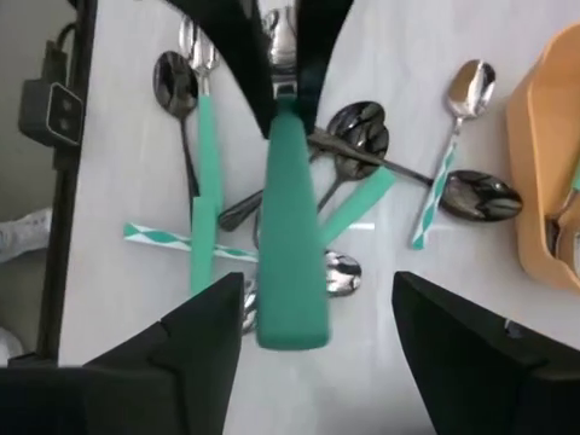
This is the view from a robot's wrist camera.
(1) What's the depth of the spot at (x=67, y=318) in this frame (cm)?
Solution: Looking through the camera, the spot at (x=67, y=318) is about 33 cm away.
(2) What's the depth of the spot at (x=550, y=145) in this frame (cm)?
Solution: Looking through the camera, the spot at (x=550, y=145) is about 35 cm away.
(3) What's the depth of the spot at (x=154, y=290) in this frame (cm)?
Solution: Looking through the camera, the spot at (x=154, y=290) is about 33 cm away.
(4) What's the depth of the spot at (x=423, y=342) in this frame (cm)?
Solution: Looking through the camera, the spot at (x=423, y=342) is about 9 cm away.
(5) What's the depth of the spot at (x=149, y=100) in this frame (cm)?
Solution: Looking through the camera, the spot at (x=149, y=100) is about 36 cm away.
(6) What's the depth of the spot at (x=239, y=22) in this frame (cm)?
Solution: Looking through the camera, the spot at (x=239, y=22) is about 12 cm away.
